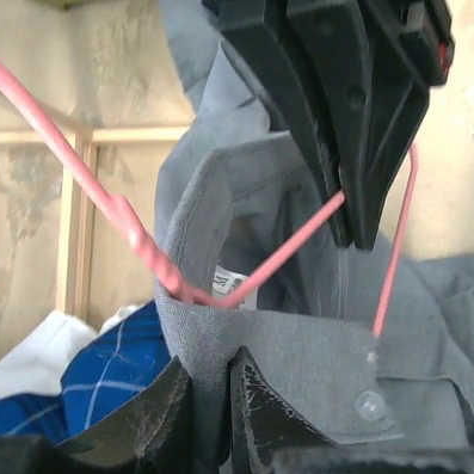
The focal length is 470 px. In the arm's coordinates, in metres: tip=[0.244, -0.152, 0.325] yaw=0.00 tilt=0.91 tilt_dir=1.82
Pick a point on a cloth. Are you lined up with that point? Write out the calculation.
Cloth: at (469, 365)
Where the gripper would land if lowered straight down: (329, 320)
Offset right in the picture: about 0.111 m
Offset up in the picture: about -0.029 m
Picture right, in the arm's axes = (cos(yaw), sin(yaw)) = (cos(0.00), sin(0.00)) = (1.000, 0.000)
Picture up, in the arm's axes = (-sin(yaw), cos(yaw)) = (0.000, 1.000)
Move = offset right * picture right + offset up * picture up = 0.111 * (1.000, 0.000) + (-0.029) * (0.000, 1.000) = (0.111, -0.029) m
New position = tip + move = (0.244, -0.152) + (0.111, -0.029) = (0.355, -0.181) m
Distance to move = sqrt(0.111^2 + (-0.029)^2) = 0.115 m
Lined up (within 0.02 m)? 0.115 >= 0.02, so no
